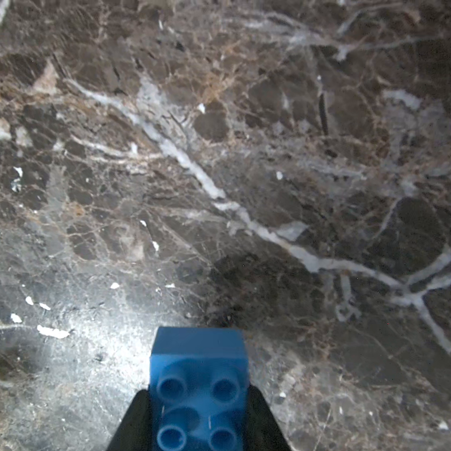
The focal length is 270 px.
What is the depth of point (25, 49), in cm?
13.5
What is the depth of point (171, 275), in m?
0.136
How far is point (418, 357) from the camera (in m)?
0.124
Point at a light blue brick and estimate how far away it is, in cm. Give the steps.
Location: (198, 363)
Edge pixels: (152, 404), (245, 404)
Span in the image = 245 - 152 = 93 px
True span ~ 2.9 cm
Distance from the camera = focal length * true span / span in the image = 270 * 2.9 / 93 = 8.4 cm
